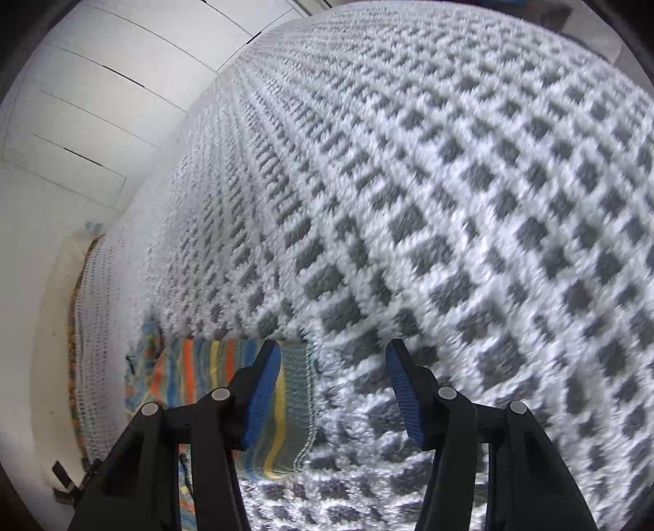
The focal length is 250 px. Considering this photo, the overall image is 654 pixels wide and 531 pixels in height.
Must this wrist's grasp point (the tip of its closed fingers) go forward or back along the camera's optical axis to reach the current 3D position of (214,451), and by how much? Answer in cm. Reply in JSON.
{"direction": "back", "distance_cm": 8.2}

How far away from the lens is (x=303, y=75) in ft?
1.075

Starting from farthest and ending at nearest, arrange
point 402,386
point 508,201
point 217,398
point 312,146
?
point 312,146
point 508,201
point 402,386
point 217,398

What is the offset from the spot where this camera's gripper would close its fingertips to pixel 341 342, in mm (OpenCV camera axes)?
(6, 6, 39)

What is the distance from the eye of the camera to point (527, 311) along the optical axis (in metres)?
0.106

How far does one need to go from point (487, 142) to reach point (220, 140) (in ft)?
1.678

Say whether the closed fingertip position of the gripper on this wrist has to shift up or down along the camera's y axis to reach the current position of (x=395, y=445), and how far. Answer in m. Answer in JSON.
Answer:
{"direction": "down", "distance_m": 0.065}

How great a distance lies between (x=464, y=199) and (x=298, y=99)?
0.304 meters

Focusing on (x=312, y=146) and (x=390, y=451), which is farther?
(x=312, y=146)

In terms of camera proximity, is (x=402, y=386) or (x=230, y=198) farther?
(x=230, y=198)

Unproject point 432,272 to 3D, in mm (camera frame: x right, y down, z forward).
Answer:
(61, -5, 144)

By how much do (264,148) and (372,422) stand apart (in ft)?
1.118

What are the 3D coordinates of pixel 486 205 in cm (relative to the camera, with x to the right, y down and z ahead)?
(9.8, -4.7, 13.2)

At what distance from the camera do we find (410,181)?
16.6 cm

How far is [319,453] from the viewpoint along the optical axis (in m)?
0.154

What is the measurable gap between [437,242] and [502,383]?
0.307ft

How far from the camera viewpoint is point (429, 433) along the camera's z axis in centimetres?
6.1

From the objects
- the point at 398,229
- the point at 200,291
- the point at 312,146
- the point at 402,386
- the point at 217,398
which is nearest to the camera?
the point at 217,398

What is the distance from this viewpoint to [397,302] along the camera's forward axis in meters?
0.152

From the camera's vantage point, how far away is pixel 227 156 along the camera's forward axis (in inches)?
15.01

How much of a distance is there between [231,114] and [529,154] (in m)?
0.603

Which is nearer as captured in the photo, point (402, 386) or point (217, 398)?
point (217, 398)

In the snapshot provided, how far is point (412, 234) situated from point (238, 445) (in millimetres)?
149

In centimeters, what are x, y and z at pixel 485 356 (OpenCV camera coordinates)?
(8.4, 4.2, 11.4)

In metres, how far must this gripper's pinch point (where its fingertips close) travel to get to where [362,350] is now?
0.036

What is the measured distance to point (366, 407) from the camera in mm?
145

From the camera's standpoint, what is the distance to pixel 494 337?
0.114 m
